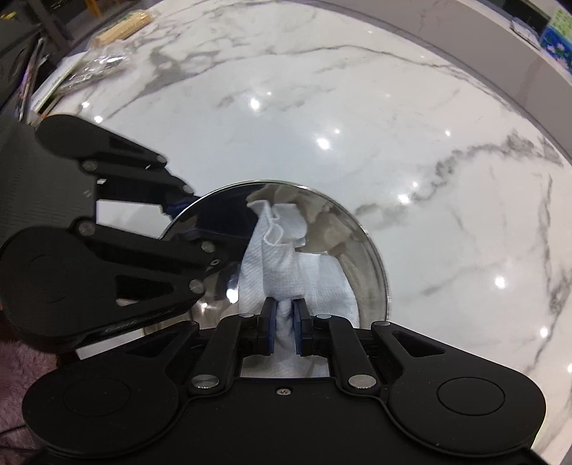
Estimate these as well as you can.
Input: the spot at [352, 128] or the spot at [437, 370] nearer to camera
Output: the spot at [437, 370]
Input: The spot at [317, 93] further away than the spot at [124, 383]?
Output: yes
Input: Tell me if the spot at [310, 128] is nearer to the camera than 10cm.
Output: no
